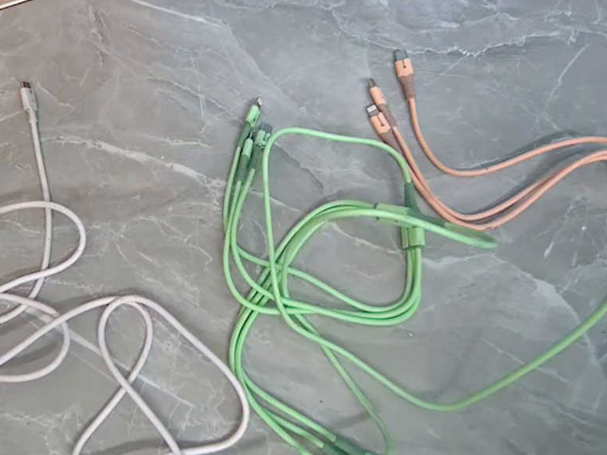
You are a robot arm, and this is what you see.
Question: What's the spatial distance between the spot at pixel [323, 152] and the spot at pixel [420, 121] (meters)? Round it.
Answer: 0.07 meters

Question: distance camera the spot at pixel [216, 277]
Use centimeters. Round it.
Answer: 34 centimeters

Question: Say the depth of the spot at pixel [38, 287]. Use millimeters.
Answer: 320 millimeters

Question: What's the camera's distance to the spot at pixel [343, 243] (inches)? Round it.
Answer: 14 inches

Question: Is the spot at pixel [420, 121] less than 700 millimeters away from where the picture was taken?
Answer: yes

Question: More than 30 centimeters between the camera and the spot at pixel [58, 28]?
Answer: yes

